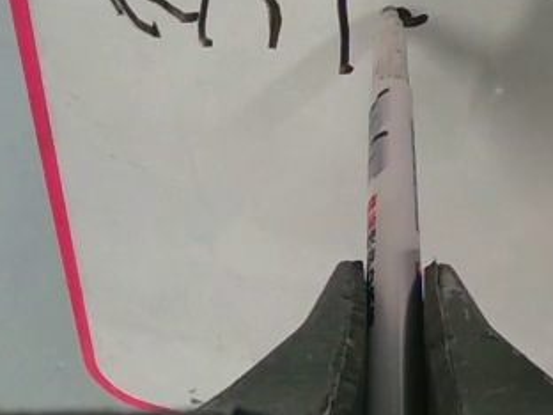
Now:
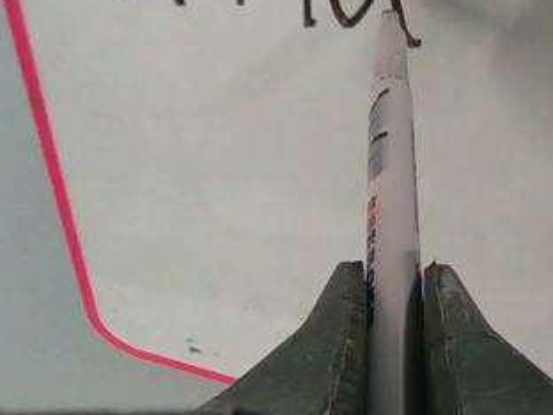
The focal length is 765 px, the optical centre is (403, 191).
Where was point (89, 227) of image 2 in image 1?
[95, 270]
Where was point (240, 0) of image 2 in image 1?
[272, 44]
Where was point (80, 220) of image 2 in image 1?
[86, 263]
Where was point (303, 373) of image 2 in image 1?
on the gripper
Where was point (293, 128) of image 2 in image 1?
[321, 178]
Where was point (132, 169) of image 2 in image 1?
[145, 212]
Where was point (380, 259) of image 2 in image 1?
on the gripper
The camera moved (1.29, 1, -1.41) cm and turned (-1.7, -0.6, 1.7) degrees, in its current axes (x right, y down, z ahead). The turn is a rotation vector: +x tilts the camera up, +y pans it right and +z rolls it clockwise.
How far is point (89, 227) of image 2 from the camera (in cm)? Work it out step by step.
In image 1: (95, 270)
Lens distortion: small
Without the rotation = (95, 270) rotated by (1.7, 0.6, -1.7) degrees = (107, 256)
Parallax in y = 256 - 227 = 29 px
Pixels from centre = 256 - 191 = 65 px
Depth = (focal length · move down - pixels from centre · move ahead) / parallax = (765 · 1 - 65 · (-1.41)) / 29 = (765 - (-91.65)) / 29 = 856.65 / 29 = 29.5 cm
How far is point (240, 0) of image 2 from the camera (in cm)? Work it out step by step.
In image 1: (272, 44)
Lens distortion: small
Without the rotation = (272, 44) rotated by (1.7, 0.6, -1.7) degrees = (275, 24)
Parallax in x = 275 - 240 = 35 px
Pixels from centre = 275 - 403 = -128 px
Depth = (focal length · move right - pixels from centre · move ahead) / parallax = (765 · 1.29 - (-128) · (-1.41)) / 35 = (986.85 - 180.48) / 35 = 806.37 / 35 = 23.0 cm
